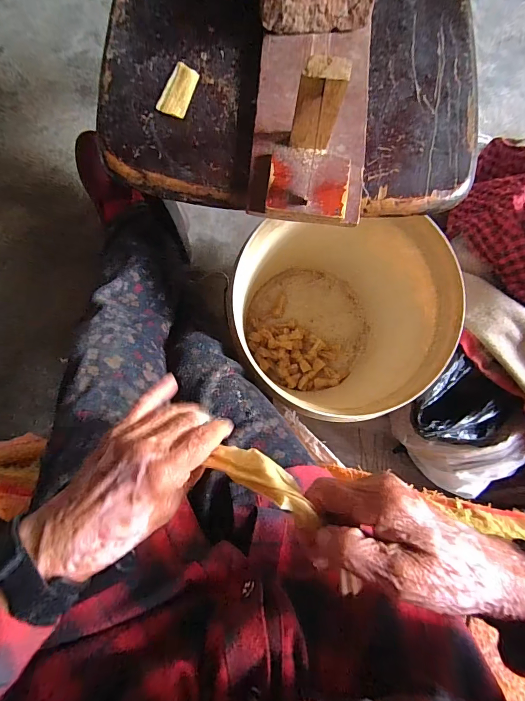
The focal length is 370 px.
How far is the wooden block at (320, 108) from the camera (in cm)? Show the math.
Edge pixels: (328, 55), (310, 149)
True span ≈ 8.7 cm
Span in pixels = √((328 − 310)² + (149 − 55)²) = 96 px
Depth = focal length × true span ÷ span in pixels = 370 × 8.7 ÷ 96 = 33.5 cm
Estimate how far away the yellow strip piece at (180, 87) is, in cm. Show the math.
Edge pixels: (189, 67), (165, 115)
True span ≈ 5.8 cm
Span in pixels = √((189 − 165)² + (115 − 67)²) = 54 px
Depth = focal length × true span ÷ span in pixels = 370 × 5.8 ÷ 54 = 39.7 cm
